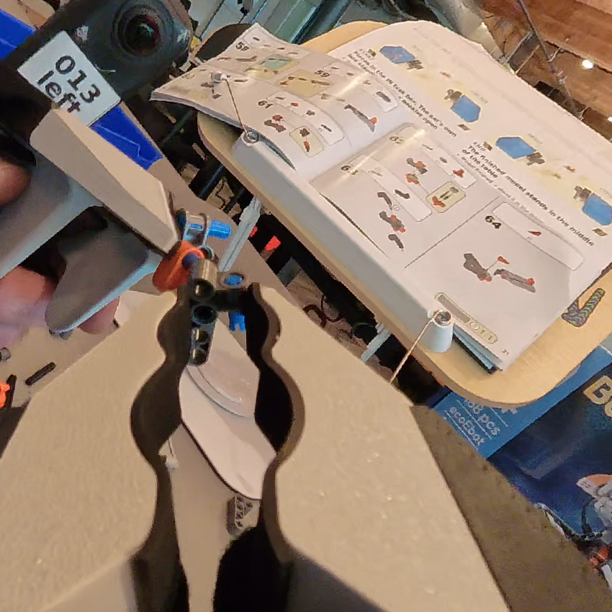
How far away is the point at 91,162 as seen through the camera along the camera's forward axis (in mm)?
162

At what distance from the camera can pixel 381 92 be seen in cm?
48.8

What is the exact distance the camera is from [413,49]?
556 millimetres

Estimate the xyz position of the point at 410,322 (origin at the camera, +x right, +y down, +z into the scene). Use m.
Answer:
(0.062, 0.013, 0.397)

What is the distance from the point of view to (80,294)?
0.196 metres

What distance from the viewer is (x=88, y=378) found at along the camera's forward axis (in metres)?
0.094

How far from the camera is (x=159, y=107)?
2838mm

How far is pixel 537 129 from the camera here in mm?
532

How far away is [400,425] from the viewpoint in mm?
93

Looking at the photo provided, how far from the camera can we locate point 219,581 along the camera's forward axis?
0.306 meters
